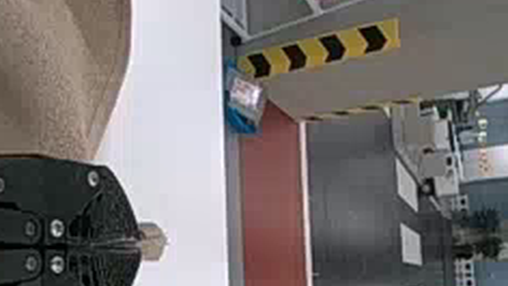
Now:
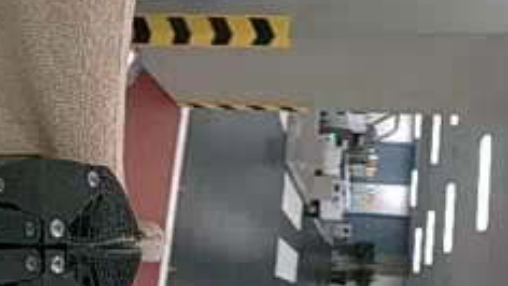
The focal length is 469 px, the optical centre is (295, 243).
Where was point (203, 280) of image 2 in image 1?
[340, 278]
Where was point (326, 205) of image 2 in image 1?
[440, 181]
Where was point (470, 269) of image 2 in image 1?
out of view
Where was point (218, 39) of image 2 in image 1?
[332, 56]
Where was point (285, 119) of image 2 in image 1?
[386, 105]
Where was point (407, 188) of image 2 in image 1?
out of view
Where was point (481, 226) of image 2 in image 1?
out of view
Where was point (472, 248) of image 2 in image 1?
out of view
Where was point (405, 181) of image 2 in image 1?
out of view
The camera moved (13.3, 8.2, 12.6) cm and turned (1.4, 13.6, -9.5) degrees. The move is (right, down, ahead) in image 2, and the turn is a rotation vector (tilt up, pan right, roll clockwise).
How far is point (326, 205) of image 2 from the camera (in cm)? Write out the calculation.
In image 1: (440, 181)
Lens distortion: small
Without the rotation = (440, 181) rotated by (-1.4, -13.6, 9.5) degrees = (331, 210)
Disparity in x = 331 − 326 = 5 px, too small to triangulate
Estimated depth ≈ 906.8 cm
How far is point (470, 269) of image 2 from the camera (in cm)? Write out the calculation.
In image 1: out of view, so can't triangulate
Estimated depth ≈ 654.7 cm
